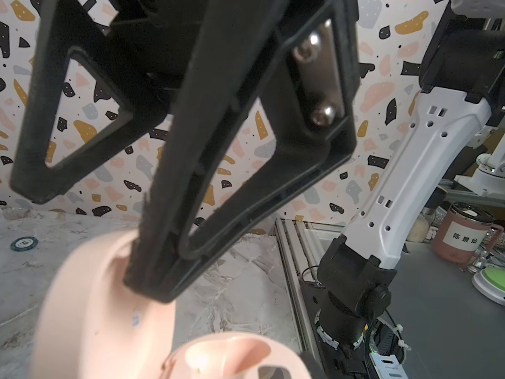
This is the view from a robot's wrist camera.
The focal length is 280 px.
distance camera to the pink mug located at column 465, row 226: 61.6 centimeters
